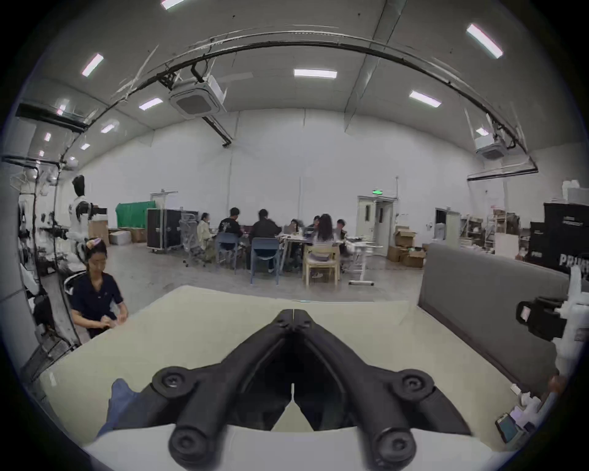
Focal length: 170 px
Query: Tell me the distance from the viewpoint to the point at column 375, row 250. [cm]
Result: approx. 635.1 centimeters
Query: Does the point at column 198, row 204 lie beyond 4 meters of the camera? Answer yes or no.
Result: yes
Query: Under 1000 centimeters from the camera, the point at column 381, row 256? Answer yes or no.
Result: yes
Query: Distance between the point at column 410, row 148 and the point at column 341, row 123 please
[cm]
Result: approx. 303.0 centimeters
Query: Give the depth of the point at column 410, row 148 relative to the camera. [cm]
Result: approx. 546.6 centimeters
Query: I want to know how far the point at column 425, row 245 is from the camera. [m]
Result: approx. 5.773 meters
